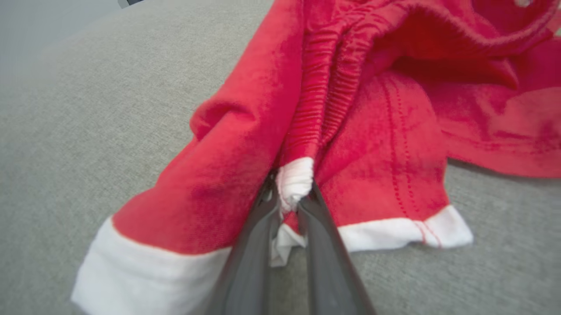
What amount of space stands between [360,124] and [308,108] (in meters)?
0.029

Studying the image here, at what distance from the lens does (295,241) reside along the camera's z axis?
8.6cm

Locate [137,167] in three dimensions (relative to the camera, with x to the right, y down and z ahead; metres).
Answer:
(-0.086, 0.007, 0.130)

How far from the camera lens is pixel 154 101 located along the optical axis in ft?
0.543

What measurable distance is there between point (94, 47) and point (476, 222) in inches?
15.44

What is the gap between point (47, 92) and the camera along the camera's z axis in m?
0.214

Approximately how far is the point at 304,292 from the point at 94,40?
1.262ft

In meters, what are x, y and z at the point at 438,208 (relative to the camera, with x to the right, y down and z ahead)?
(0.066, 0.022, 0.088)

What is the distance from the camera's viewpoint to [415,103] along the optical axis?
111 millimetres

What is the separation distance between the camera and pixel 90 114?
0.564 feet

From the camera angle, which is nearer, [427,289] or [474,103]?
[427,289]

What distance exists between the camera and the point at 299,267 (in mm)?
86

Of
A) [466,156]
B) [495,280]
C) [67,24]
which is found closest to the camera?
[495,280]

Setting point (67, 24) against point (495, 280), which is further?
point (67, 24)

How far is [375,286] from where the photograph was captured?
7.8cm

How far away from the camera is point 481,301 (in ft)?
0.230

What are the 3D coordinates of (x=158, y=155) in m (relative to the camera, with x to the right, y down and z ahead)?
(-0.074, 0.000, 0.132)

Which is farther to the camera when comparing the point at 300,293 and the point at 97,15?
the point at 97,15

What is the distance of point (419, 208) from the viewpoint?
0.088 metres

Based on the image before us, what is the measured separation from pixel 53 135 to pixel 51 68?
15.5 cm

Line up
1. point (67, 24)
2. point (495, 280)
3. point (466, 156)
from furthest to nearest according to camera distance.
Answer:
point (67, 24) > point (466, 156) > point (495, 280)

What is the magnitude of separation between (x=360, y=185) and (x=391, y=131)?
0.033 metres

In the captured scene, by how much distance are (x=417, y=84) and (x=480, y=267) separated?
0.090 metres
